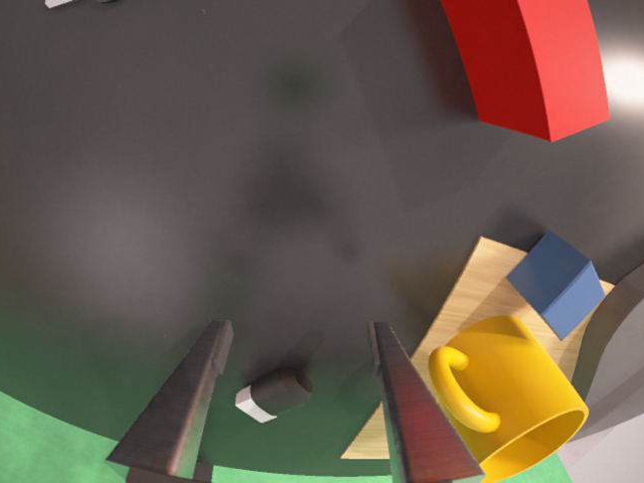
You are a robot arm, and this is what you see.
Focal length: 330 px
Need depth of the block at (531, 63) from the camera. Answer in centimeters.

7.6 cm.

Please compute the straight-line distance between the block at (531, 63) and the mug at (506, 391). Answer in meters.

0.144 m.

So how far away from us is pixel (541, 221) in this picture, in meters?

0.154 m.

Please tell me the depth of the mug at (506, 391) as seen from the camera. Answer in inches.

5.2 in.

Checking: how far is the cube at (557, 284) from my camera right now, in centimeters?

13.2 cm.

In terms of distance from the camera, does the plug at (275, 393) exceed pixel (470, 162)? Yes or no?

Yes.

